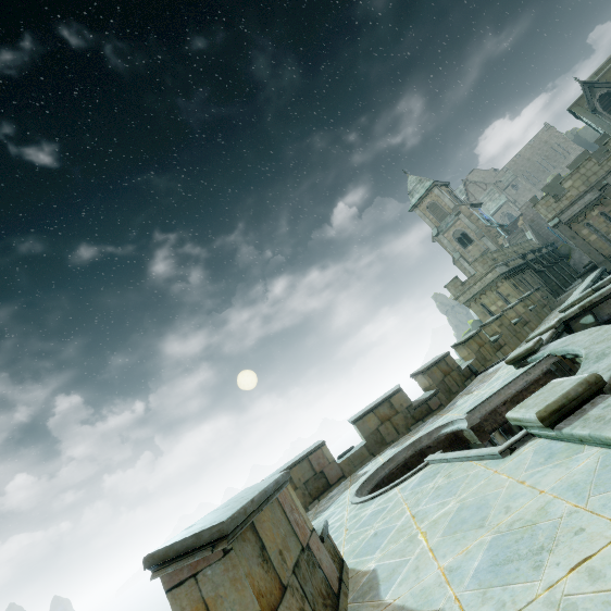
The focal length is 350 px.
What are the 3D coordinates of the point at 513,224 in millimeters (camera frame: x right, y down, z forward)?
(28531, -11269, 48583)

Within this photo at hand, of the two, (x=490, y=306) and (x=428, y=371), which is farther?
(x=490, y=306)

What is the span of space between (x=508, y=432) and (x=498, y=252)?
2113cm

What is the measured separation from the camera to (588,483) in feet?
10.5

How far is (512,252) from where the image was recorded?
32409 millimetres

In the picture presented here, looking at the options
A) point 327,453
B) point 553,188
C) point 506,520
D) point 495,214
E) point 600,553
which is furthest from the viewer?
point 495,214

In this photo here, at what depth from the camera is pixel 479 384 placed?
12585 mm

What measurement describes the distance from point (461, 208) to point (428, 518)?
53.1 metres

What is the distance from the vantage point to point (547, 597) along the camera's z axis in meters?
2.37

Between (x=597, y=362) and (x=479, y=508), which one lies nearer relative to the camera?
(x=479, y=508)

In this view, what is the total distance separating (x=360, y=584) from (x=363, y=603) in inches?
19.4

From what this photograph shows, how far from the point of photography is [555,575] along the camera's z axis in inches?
98.2

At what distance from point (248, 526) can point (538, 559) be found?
87.2 inches

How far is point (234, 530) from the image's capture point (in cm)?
271

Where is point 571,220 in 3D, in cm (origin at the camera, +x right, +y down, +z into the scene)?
(1838, -599, 2465)

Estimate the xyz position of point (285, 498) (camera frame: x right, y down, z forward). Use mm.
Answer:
(-246, 2269, 4216)

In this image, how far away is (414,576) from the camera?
3.63 m

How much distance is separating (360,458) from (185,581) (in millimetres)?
11189

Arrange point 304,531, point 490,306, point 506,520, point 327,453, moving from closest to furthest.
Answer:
point 506,520 → point 304,531 → point 327,453 → point 490,306

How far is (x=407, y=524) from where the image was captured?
16.5 feet

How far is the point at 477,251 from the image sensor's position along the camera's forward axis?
4976cm

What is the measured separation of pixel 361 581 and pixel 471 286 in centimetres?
2817

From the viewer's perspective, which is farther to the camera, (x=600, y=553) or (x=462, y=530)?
(x=462, y=530)
